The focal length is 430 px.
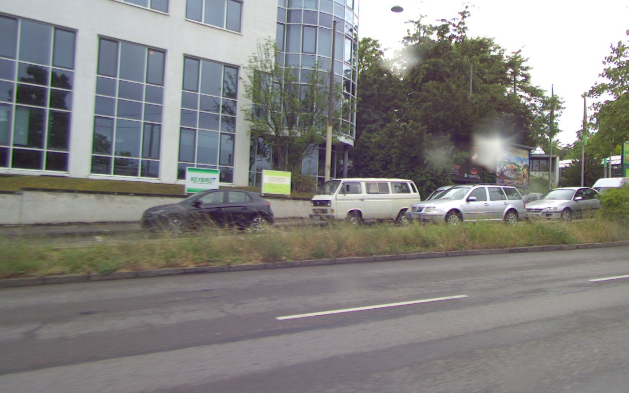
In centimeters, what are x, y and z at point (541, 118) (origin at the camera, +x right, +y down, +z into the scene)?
(1773, -587, 3215)

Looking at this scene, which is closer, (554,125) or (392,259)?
(392,259)

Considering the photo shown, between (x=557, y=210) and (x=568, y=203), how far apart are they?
644 millimetres

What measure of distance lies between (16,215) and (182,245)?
1000 centimetres

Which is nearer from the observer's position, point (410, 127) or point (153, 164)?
point (153, 164)

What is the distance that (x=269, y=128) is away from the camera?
25.3 m

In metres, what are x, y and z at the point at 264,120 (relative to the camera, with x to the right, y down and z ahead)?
(-2.43, -3.59, 21.52)

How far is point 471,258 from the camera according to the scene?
9.86 meters

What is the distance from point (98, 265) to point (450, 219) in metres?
8.81

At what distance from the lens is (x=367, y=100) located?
31.6 m

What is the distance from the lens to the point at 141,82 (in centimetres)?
2111

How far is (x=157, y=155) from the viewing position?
21.4 meters

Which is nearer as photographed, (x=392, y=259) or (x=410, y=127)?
(x=392, y=259)

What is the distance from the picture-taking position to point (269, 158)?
26.1 meters

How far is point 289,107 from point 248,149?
3342 mm

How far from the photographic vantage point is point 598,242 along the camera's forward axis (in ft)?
42.5

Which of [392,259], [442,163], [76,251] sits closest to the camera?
[76,251]

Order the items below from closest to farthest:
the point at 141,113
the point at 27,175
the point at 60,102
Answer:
the point at 27,175 → the point at 60,102 → the point at 141,113

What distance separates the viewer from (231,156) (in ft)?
75.9

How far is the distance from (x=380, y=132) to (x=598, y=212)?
48.5 feet

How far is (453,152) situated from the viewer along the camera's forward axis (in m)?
23.8

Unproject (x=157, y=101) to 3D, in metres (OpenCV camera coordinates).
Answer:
(-7.37, -4.34, 21.35)

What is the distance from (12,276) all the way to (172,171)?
14.4 meters
